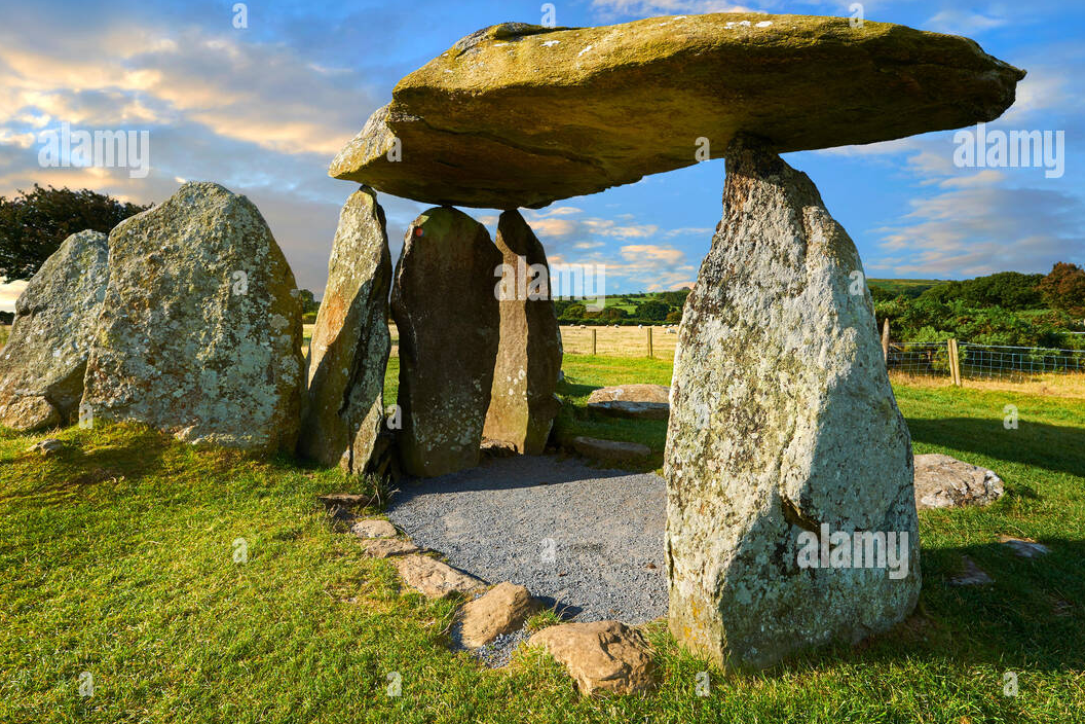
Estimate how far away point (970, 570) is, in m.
5.37
